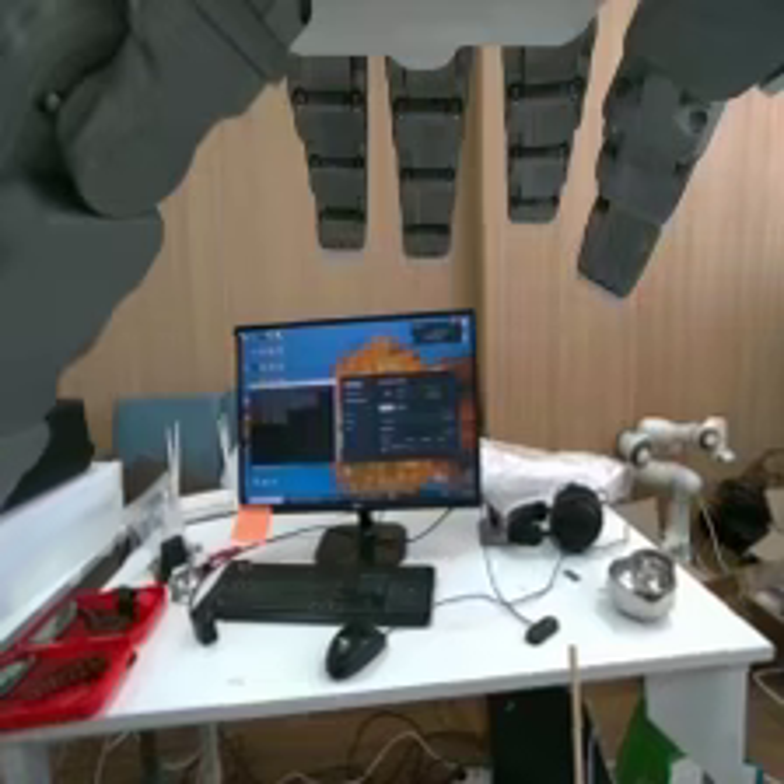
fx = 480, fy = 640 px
> If you rescaled a life-size picture of the shiny bowl at column 642, row 582 to the real size of the monitor, would it get smaller?
No
> Compared with the monitor, does the mouse have more room between it and the photo's bottom edge?
No
> If someone viewed this photo upside down, would the mouse look higher than the monitor to them?
Yes
> To tow the shiny bowl at column 642, row 582 further from the centre of the photo, which side of it should the rope be tied to, left or right?
Right
